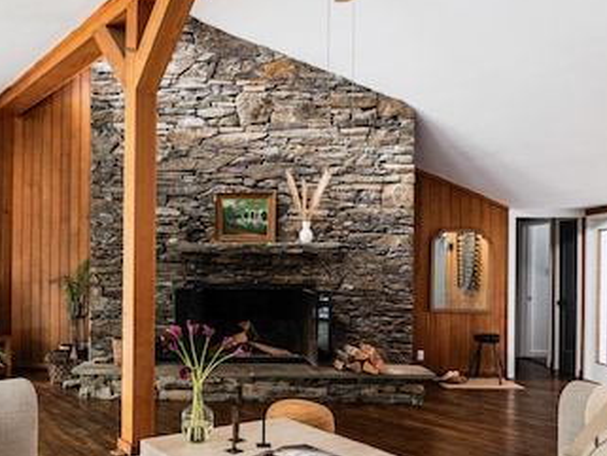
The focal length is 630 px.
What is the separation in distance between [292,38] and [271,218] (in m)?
1.63

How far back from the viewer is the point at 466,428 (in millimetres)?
4999

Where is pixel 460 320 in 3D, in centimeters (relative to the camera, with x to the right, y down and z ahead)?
(173, 106, 738)

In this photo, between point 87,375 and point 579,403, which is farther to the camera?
point 87,375

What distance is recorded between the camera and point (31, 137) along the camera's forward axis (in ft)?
22.8

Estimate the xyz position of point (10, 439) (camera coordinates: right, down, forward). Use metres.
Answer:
(-1.17, 0.85, 2.33)

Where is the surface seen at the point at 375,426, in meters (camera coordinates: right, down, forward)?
(0.54, 1.54, 4.91)

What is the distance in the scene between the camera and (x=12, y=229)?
688 cm

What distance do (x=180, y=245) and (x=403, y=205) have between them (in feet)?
7.22

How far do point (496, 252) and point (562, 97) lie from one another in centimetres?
268

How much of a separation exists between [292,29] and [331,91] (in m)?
0.90

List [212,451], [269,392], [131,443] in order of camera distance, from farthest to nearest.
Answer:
[269,392] → [131,443] → [212,451]

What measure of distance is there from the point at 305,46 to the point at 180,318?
2751mm

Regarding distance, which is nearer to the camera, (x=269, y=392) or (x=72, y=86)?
(x=269, y=392)

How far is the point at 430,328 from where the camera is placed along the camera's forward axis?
24.1 feet

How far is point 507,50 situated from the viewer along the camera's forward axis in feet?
15.7

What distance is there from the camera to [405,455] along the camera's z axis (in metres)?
4.21

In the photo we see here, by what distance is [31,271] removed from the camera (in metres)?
6.84

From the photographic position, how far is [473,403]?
5.89 m

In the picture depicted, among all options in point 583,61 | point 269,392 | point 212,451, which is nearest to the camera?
point 212,451

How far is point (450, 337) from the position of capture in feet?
24.1

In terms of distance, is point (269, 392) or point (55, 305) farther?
point (55, 305)

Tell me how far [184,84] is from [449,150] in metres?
2.75
